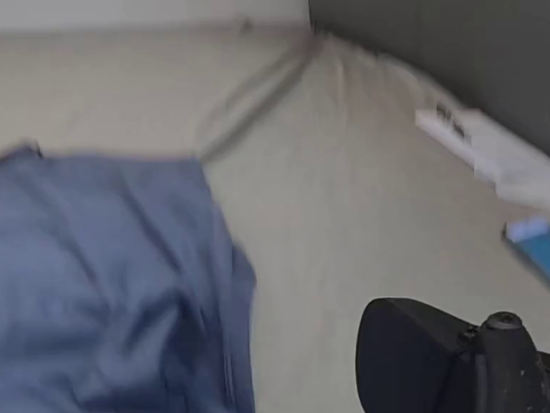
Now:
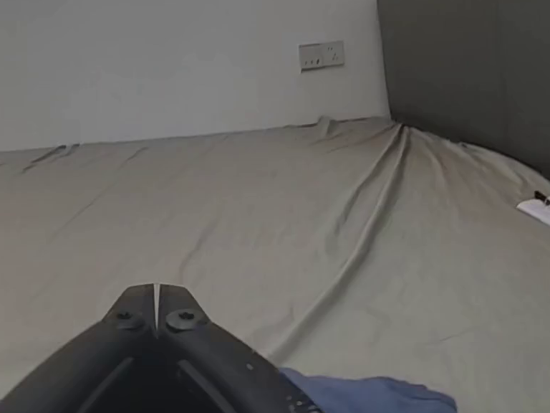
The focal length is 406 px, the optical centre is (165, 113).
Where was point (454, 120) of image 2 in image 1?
[367, 31]
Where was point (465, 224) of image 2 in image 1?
[351, 124]
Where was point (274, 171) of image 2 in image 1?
[172, 59]
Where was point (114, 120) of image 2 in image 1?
[27, 8]
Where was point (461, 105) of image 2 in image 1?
[376, 15]
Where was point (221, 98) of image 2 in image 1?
out of view
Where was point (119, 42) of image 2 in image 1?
out of view
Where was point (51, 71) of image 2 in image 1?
out of view
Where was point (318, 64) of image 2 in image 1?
out of view
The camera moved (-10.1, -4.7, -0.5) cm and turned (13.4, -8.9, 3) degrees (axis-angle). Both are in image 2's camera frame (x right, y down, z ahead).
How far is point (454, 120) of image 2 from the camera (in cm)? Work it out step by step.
Same point in image 1: (367, 31)
Lens distortion: too large to triangulate
Depth ≈ 91.9 cm
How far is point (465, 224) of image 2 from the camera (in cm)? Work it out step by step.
Same point in image 1: (351, 124)
Lens distortion: too large to triangulate
Depth ≈ 51.5 cm
